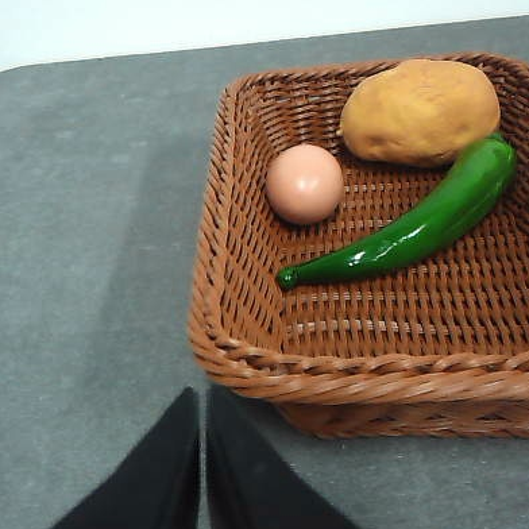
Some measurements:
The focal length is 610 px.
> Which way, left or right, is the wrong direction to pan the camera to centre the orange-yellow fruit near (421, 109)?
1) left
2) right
1) left
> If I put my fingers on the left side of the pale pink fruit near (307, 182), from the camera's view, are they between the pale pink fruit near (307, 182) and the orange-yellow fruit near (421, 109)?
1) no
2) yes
1) no
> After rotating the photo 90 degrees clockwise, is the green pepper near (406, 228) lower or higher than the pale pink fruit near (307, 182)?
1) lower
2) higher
1) lower
